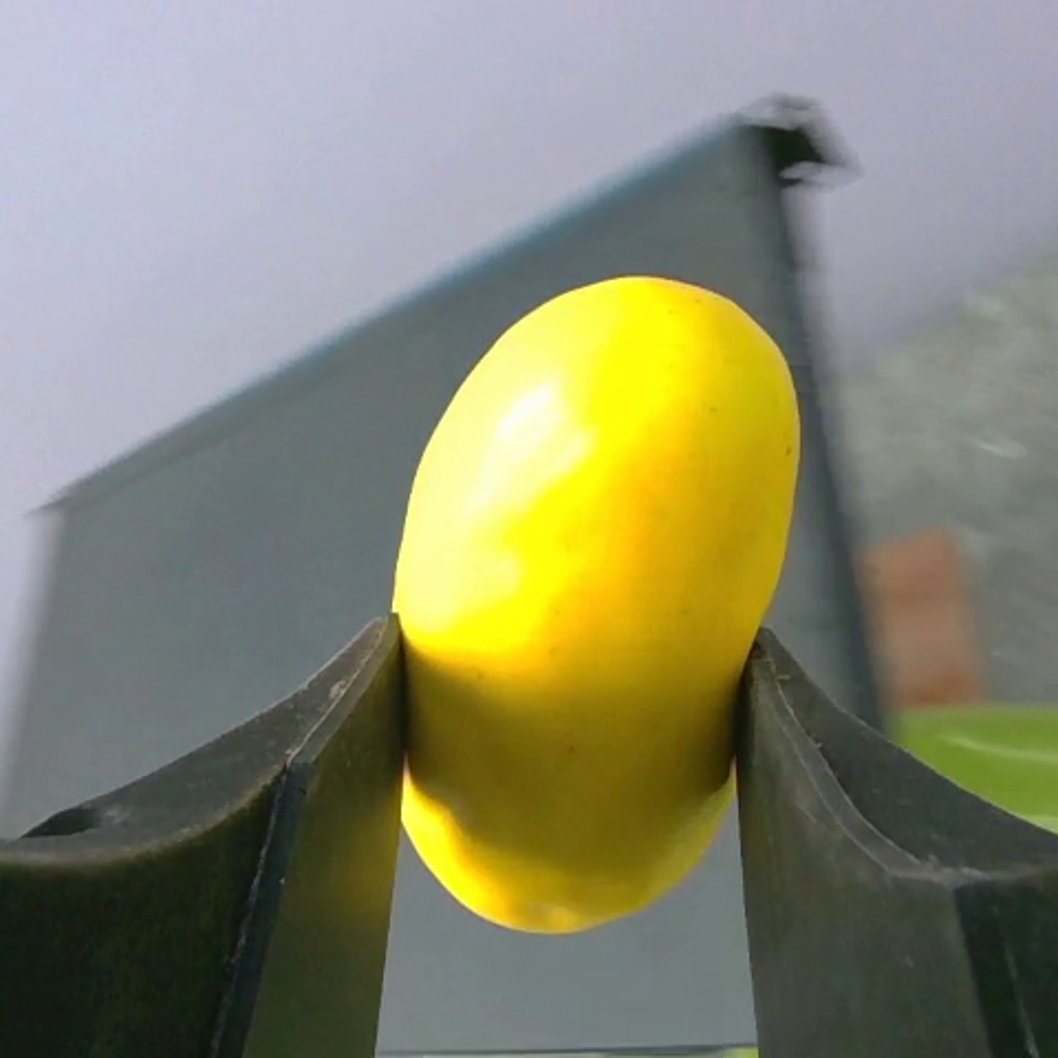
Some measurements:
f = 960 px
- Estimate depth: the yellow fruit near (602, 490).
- 0.111 m
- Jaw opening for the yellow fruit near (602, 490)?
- 0.049 m
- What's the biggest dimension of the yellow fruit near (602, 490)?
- 0.091 m
